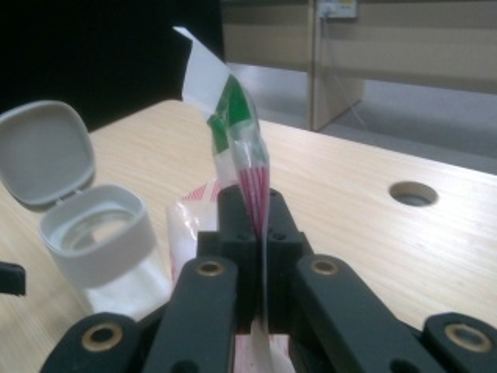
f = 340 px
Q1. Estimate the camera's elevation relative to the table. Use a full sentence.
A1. The camera is 0.253 metres above the table.

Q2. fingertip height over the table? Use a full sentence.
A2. To bring its tips level with the table, the hand must descend 0.184 metres.

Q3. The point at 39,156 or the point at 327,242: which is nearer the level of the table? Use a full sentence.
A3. The one that's lower is the point at 327,242.

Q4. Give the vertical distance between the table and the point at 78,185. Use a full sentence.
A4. Relative to the table, the height of the point at 78,185 is 0.108 metres.

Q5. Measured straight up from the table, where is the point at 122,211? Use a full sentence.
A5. The point at 122,211 is 0.086 metres above the table.

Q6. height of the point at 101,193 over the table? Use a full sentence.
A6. Measured up from the table, the point at 101,193 is at 0.100 metres.

